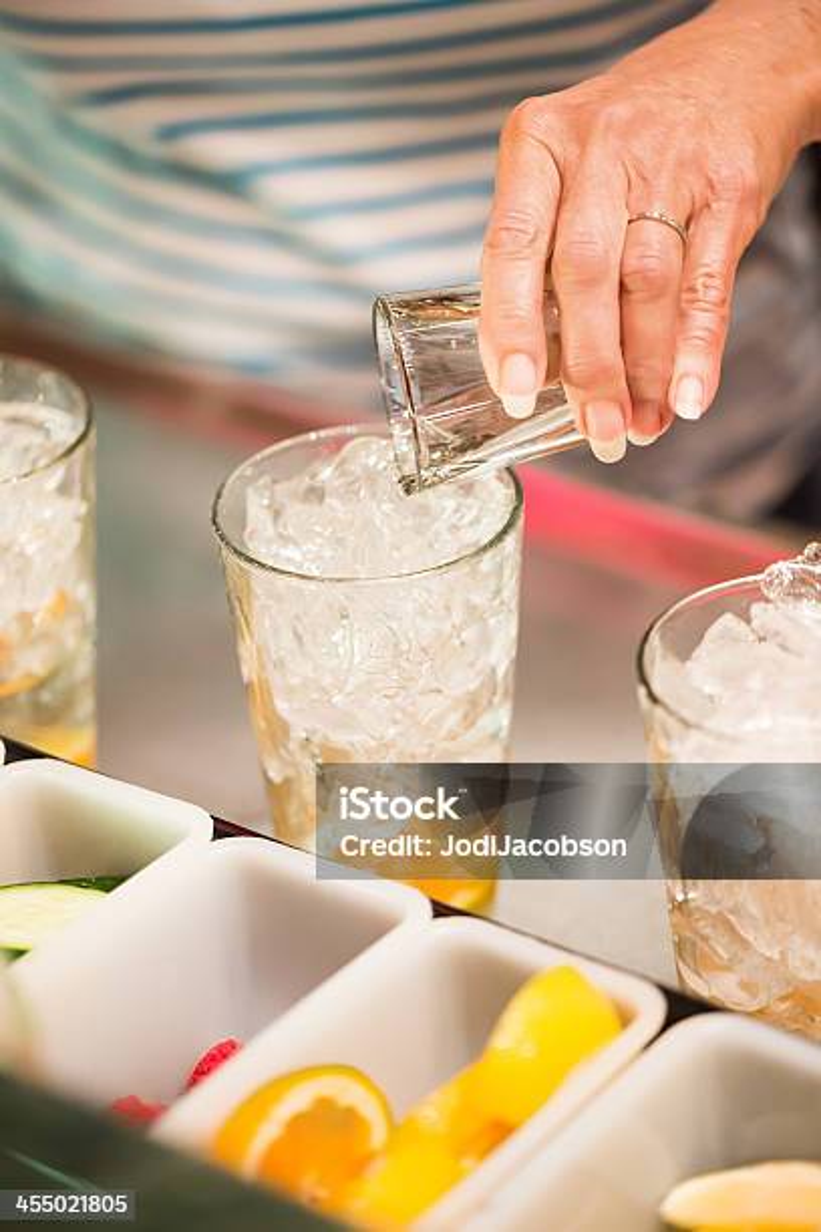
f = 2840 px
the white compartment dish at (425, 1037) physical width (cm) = 7
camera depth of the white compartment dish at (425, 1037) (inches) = 28
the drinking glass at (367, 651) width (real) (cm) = 9
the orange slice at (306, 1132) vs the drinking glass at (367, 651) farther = drinking glass
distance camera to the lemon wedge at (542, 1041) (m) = 0.68
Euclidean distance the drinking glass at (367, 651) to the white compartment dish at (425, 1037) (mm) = 152
